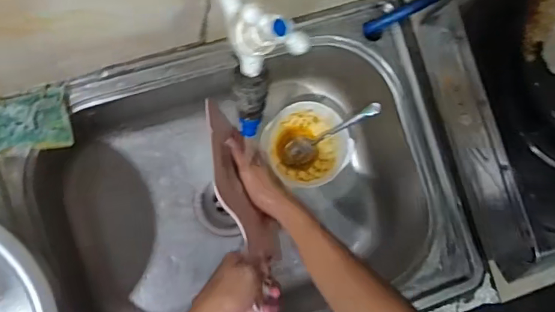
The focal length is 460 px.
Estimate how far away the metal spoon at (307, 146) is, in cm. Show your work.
Edge pixels: (281, 162), (380, 112)
Physical size parallel to the image plane ~ 17.9 cm
Size in pixels = sqrt((380 - 281)**2 + (162 - 112)**2) = 111 px
Depth = focal length * physical size / size in pixels = 460 * 17.9 / 111 = 74.2 cm
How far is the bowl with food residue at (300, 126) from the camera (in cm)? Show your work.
Edge pixels: (260, 144), (353, 144)
Physical size parallel to the image plane ~ 15.0 cm
Size in pixels = 353 - 260 = 93 px
Depth = focal length * physical size / size in pixels = 460 * 15.0 / 93 = 74.2 cm
